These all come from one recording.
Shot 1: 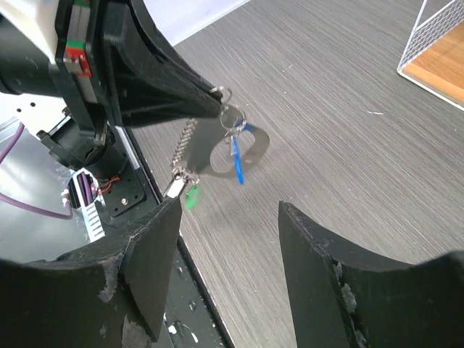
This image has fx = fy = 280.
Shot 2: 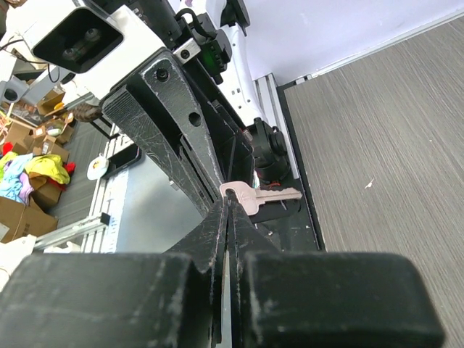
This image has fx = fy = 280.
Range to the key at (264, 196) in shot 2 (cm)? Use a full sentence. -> The distance between the lens and the key at (264, 196) in shot 2 is 19.4 cm.
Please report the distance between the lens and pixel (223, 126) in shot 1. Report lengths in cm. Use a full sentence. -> The z-distance from the camera to pixel (223, 126) in shot 1 is 25.2 cm.
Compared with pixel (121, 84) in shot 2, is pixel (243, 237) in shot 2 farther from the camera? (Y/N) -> N
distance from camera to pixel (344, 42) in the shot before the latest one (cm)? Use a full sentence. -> The estimated depth of pixel (344, 42) in the shot before the latest one from the camera is 54.5 cm.
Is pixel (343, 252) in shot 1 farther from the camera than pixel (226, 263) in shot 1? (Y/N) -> N
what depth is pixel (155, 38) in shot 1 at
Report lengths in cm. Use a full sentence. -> The distance from the camera to pixel (155, 38) in shot 1 is 17.7 cm.
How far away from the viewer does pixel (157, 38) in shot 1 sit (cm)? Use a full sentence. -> The image puts pixel (157, 38) in shot 1 at a depth of 17.8 cm.
